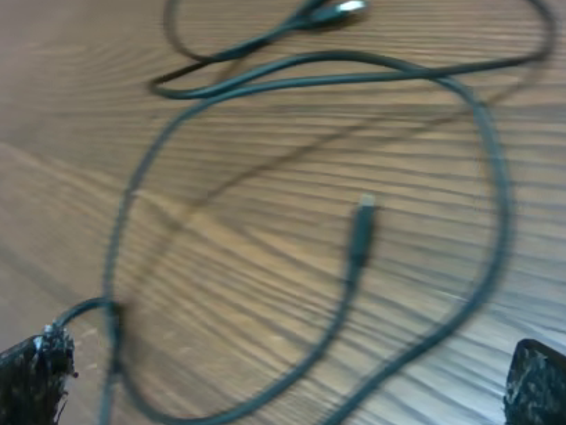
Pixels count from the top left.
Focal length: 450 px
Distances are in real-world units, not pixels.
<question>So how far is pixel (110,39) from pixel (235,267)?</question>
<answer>about 312 millimeters</answer>
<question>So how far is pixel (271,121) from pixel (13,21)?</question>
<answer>about 506 millimeters</answer>
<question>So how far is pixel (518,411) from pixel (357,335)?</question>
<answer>about 94 millimeters</answer>
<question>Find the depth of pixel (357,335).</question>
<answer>about 184 millimeters</answer>
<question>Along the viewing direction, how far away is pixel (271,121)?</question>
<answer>about 271 millimeters</answer>
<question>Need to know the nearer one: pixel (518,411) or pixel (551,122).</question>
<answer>pixel (518,411)</answer>
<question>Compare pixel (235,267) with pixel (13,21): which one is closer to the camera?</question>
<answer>pixel (235,267)</answer>
